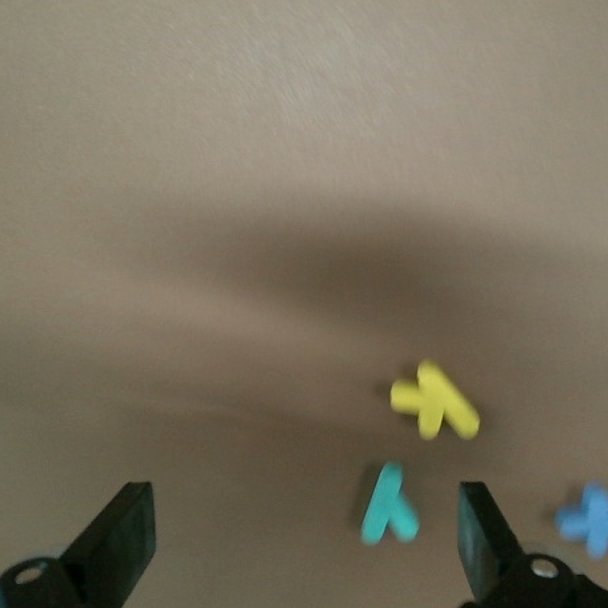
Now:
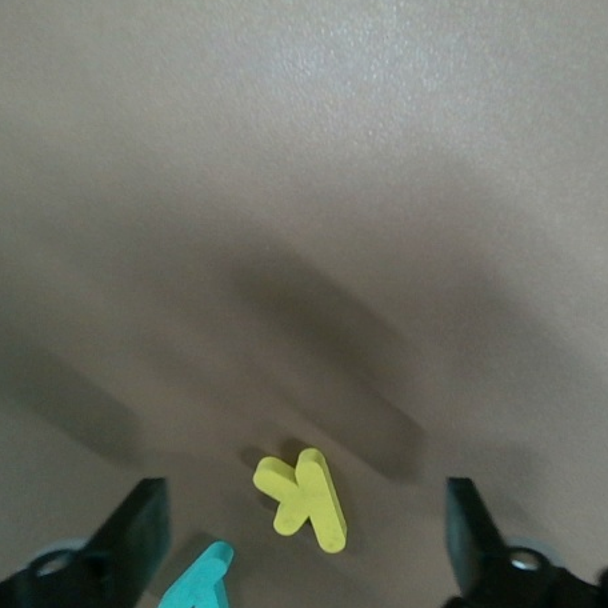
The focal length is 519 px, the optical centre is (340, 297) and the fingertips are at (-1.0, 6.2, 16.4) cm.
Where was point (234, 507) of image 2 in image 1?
[386, 432]
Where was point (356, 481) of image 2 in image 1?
[467, 371]
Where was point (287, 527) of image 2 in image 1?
[431, 428]
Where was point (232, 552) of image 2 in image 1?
[400, 466]
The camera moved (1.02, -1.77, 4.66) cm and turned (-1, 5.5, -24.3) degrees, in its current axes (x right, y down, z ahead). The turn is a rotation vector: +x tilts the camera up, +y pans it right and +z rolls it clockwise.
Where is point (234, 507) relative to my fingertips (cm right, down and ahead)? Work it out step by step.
In image 1: (386, 432)
Lens distortion: small
Corrected for the turn = (386, 432) rotated by (1, -5.5, 24.3) degrees = (280, 419)
Disparity in y = 419 - 507 = -88 px
Pixels from centre = 419 - 297 = 122 px
Depth = (focal length * move down - pixels from centre * move ahead) / disparity = (519 * (-1.77) - 122 * 4.66) / (-88) = (-918.63 - 568.52) / (-88) = -1487.15 / (-88) = 16.9 cm
Right of the camera = (x - centre x) * depth / focal length = (234 - 340) * 16.9 / 519 = -3.5 cm
Down from the camera = (y - centre y) * depth / focal length = (507 - 297) * 16.9 / 519 = 6.8 cm
From the fingertips = (right, down, depth) - fingertips = (-3.5, 6.8, 16.9) - (-1.0, 6.2, 16.4) = (-2.5, 0.6, 0.5) cm
Between the fingers? maybe
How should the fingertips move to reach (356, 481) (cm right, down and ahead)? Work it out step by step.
In image 1: (467, 371)
Lens distortion: small
Corrected for the turn = (467, 371) rotated by (1, -5.5, 24.3) degrees = (378, 396)
Disparity in y = 396 - 481 = -85 px
Pixels from centre = 396 - 297 = 99 px
Depth = (focal length * move down - pixels from centre * move ahead) / disparity = (519 * (-1.77) - 99 * 4.66) / (-85) = (-918.63 - 461.34) / (-85) = -1379.97 / (-85) = 16.2 cm
Right of the camera = (x - centre x) * depth / focal length = (356 - 340) * 16.2 / 519 = 0.5 cm
Down from the camera = (y - centre y) * depth / focal length = (481 - 297) * 16.2 / 519 = 5.7 cm
From the fingertips = (right, down, depth) - fingertips = (0.5, 5.7, 16.2) - (-1.0, 6.2, 16.4) = (1.5, -0.5, -0.2) cm
Between the fingers? yes
